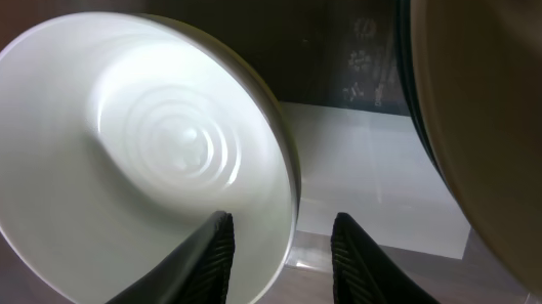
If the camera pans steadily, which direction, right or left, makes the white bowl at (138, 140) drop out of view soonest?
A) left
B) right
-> B)
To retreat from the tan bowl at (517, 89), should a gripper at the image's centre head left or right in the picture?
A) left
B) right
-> A)
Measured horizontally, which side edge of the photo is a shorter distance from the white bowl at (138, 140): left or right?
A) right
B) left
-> B)
